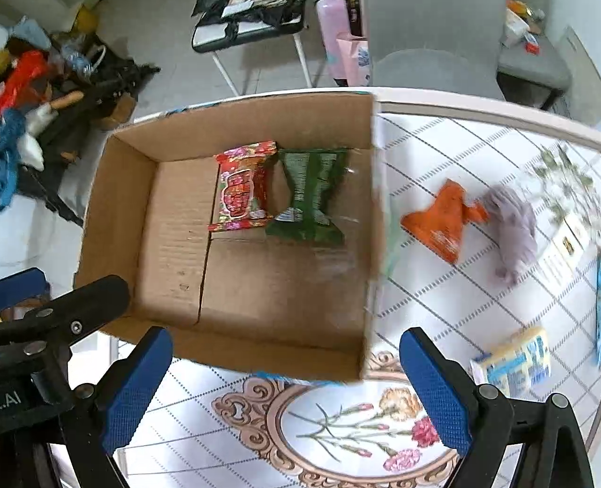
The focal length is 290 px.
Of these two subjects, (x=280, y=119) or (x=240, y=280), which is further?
(x=240, y=280)

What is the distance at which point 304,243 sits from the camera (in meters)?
0.333

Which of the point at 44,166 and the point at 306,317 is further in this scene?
the point at 44,166

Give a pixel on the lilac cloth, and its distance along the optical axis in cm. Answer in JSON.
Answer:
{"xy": [514, 230], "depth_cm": 25.3}

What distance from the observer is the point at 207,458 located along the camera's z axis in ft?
1.048

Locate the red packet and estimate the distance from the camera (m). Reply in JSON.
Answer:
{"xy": [242, 186], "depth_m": 0.336}

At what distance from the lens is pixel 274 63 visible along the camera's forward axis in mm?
1257

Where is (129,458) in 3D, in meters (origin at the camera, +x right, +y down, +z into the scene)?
(-0.297, 0.383, 0.343)

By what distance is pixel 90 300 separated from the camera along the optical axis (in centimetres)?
8.9

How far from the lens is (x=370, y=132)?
0.299m

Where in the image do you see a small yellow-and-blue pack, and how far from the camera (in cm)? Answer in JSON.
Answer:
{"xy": [516, 360], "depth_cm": 22.6}

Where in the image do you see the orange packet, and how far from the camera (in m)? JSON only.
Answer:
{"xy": [443, 218], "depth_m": 0.269}

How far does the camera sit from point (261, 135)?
0.326 m

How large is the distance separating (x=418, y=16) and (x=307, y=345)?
2.610ft

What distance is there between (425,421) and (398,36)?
85.1 cm

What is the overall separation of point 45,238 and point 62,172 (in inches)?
19.41

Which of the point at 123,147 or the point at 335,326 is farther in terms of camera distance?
the point at 123,147

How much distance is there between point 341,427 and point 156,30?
2.534 meters

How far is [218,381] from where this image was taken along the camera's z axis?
13.25 inches

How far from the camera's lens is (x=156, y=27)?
159.8cm

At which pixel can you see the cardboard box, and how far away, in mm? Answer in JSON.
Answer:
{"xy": [240, 287], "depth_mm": 340}

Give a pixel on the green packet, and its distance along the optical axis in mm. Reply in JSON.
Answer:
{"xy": [311, 195], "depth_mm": 284}

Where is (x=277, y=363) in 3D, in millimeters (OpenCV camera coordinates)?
(-19, 104, 239)
